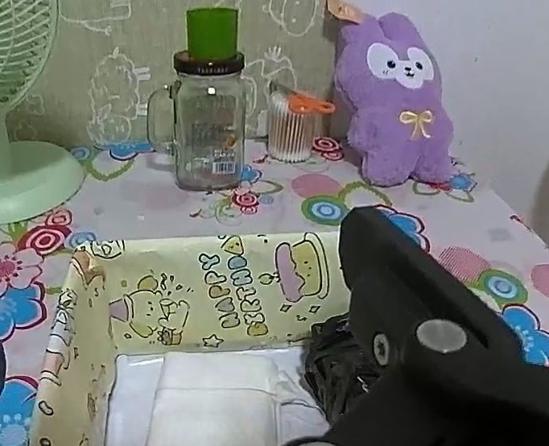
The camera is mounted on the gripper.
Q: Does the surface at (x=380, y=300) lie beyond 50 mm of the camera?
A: yes
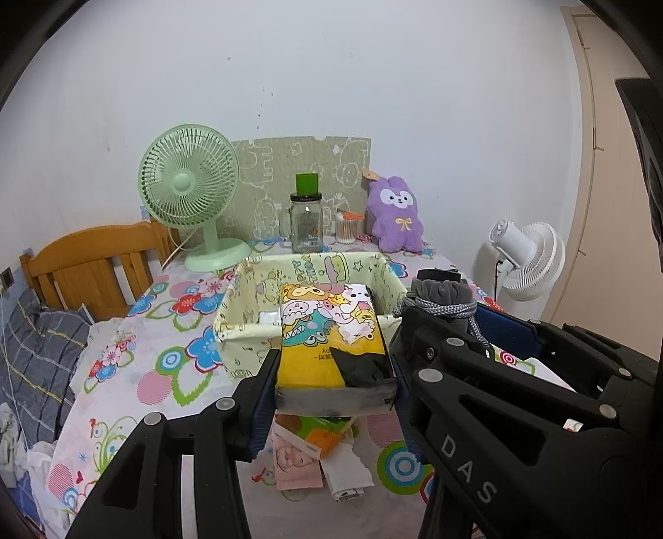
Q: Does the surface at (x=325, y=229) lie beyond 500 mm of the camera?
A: yes
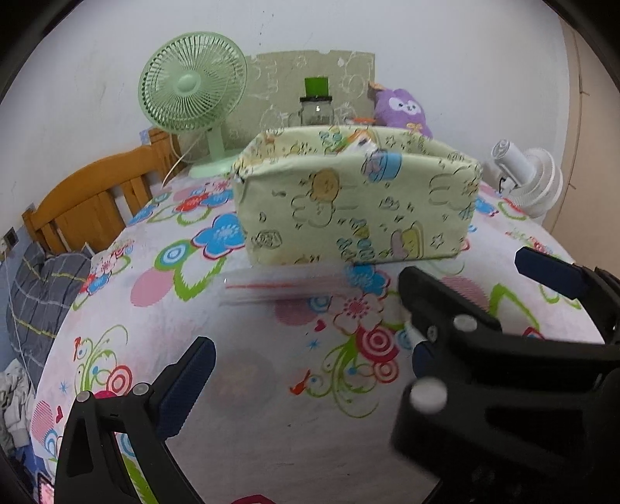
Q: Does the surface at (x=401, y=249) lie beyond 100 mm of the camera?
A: yes
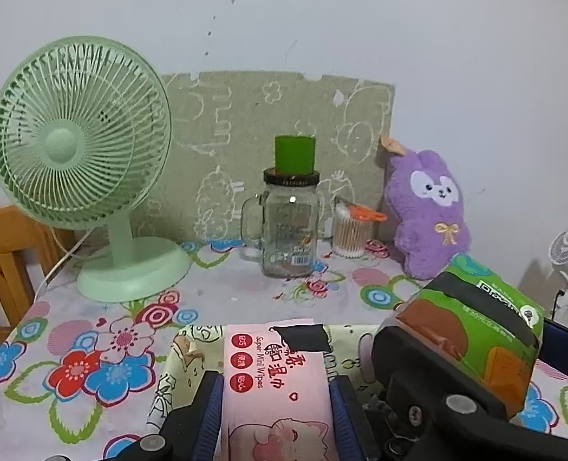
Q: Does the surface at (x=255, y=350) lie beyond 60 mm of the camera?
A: yes
